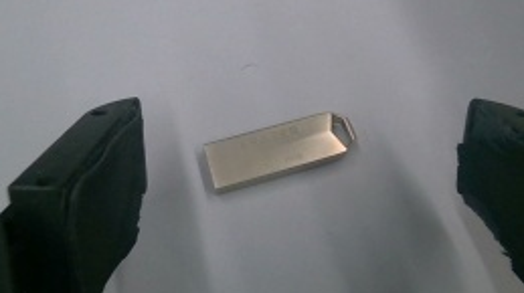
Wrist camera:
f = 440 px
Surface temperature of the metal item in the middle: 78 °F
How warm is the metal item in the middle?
78 °F
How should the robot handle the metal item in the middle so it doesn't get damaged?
Grip it gently by its long sides and avoid bending or dropping it.
What's your best estimate of how long the flat metal USB stick near (278, 150) is?
40 mm
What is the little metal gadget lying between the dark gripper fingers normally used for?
Storing and transferring computer files
In the real world, how wide is the flat metal USB stick near (278, 150)?
12 mm
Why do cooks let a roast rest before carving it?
Resting lets the juices settle back into the meat, so less runs out when it is cut.
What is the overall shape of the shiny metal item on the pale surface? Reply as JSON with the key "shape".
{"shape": "flat elongated rectangle"}
